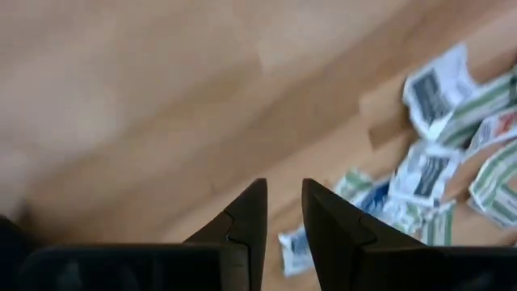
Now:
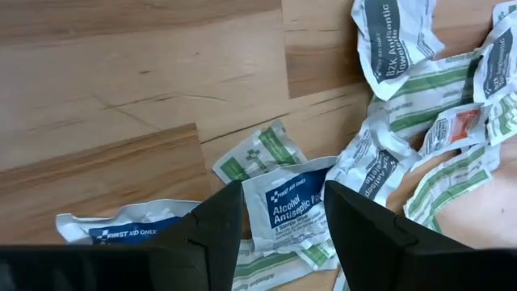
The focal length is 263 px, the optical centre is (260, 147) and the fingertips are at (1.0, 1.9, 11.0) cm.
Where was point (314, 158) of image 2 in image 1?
[379, 178]
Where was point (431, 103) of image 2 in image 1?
[474, 118]
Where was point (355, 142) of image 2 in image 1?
[407, 160]
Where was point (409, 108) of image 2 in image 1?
[453, 127]
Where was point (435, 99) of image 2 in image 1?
[478, 113]
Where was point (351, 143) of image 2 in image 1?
[404, 161]
